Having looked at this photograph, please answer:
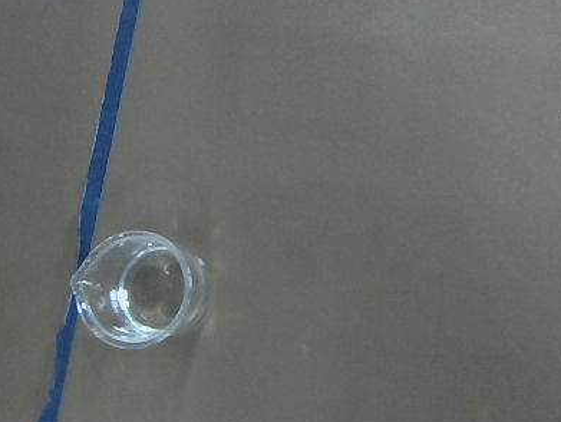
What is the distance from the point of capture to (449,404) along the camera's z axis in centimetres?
32.9

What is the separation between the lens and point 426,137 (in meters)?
0.343

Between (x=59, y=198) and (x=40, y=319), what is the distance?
0.206ft

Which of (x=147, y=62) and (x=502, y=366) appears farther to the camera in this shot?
(x=147, y=62)

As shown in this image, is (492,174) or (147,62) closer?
(492,174)

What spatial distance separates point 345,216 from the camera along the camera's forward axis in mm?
343

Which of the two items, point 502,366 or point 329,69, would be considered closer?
point 502,366

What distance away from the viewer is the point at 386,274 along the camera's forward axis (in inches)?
13.29

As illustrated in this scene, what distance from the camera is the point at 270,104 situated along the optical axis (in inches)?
13.87

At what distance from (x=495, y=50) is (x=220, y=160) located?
15.7 centimetres

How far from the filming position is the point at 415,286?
336 millimetres

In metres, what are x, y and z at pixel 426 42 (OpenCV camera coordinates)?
(0.078, -0.090, 0.348)

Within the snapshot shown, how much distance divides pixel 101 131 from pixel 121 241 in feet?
0.201

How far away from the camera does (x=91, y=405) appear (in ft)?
1.128

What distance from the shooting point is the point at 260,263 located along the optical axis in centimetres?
34.4

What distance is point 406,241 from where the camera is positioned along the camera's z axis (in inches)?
13.33

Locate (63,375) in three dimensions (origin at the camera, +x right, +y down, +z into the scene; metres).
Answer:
(-0.110, 0.083, 0.346)

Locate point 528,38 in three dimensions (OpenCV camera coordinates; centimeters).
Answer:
(13.2, -9.2, 34.4)

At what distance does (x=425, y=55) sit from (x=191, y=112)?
129 millimetres

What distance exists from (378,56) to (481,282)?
0.129 m

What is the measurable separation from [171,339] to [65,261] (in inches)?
2.74
